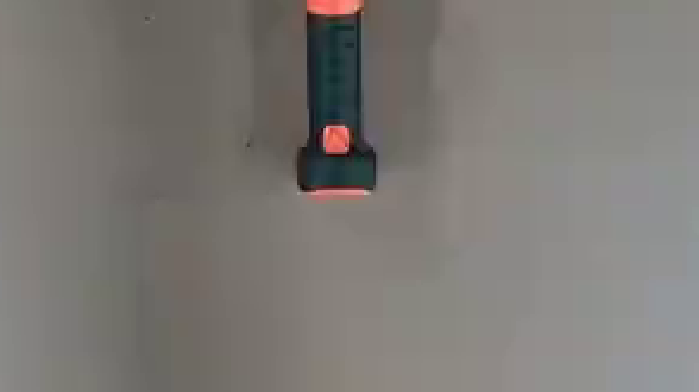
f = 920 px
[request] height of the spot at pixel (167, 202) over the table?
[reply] Its height is 0.0 in.
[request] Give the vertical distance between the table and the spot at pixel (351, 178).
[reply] Its height is 2.5 in.
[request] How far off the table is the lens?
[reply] The camera is at 24.0 in.
